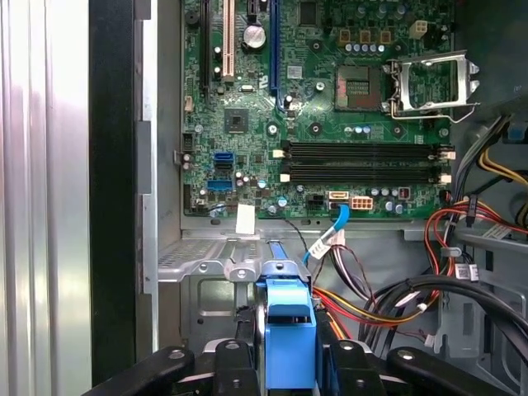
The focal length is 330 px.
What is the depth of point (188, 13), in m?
0.286
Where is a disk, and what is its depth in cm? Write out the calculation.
Location: (290, 331)
Endpoints: (264, 332), (316, 332)
Size in the image = 316 - 264 = 52 px
Real size ~ 2.1 cm
Distance = focal length * real size / size in the image = 330 * 2.1 / 52 = 13.3 cm
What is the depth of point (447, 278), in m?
0.245
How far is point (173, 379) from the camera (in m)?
0.097
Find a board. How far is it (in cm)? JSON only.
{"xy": [330, 124], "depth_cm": 29.8}
